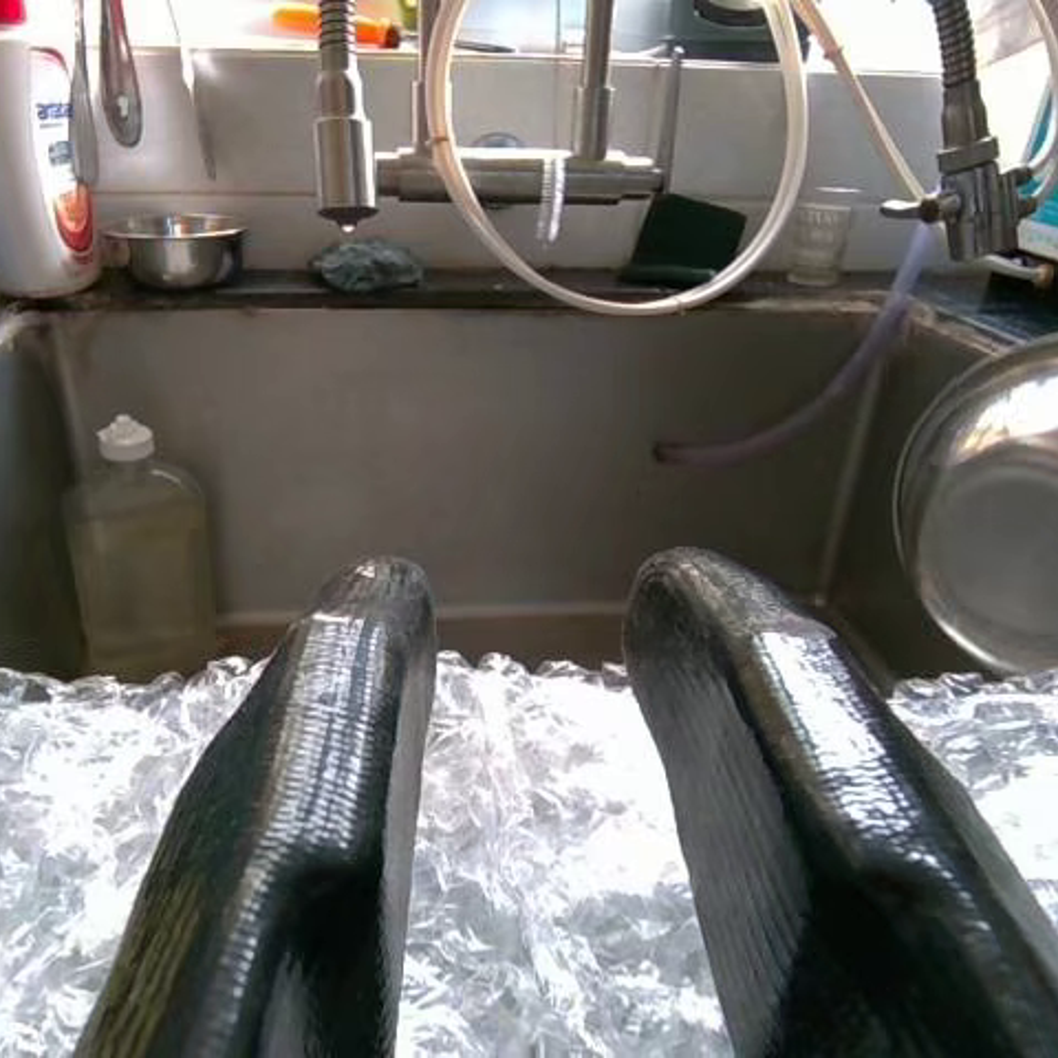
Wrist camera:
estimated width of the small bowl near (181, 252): 6 cm
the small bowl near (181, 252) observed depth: 51 cm
